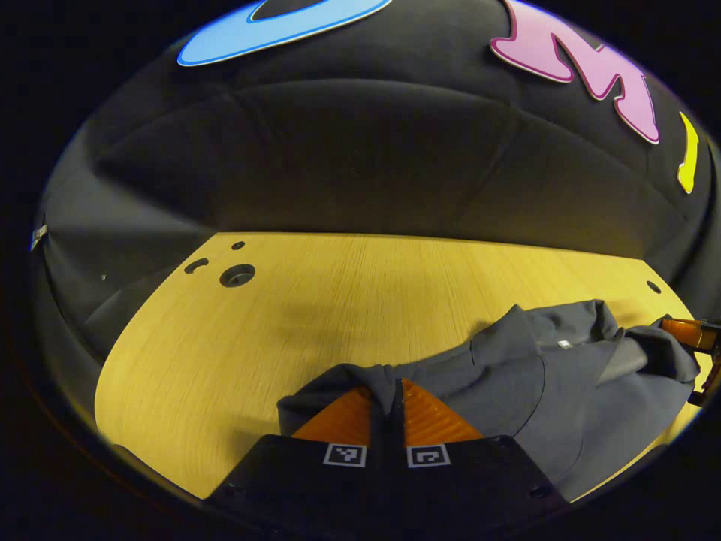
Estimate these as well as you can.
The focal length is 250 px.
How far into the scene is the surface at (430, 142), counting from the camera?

24.2 cm

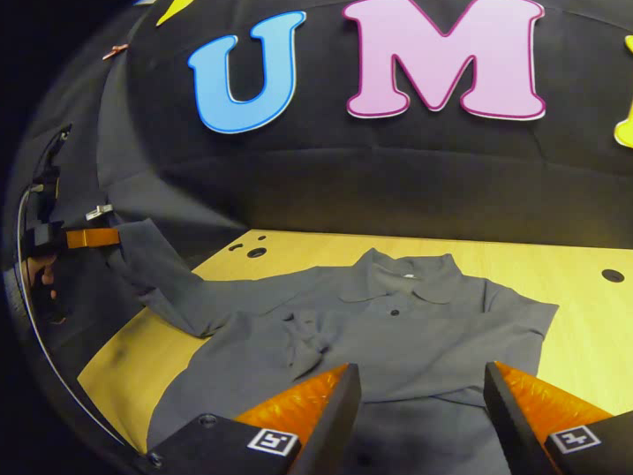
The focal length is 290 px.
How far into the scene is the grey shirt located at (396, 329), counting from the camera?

38.6 cm

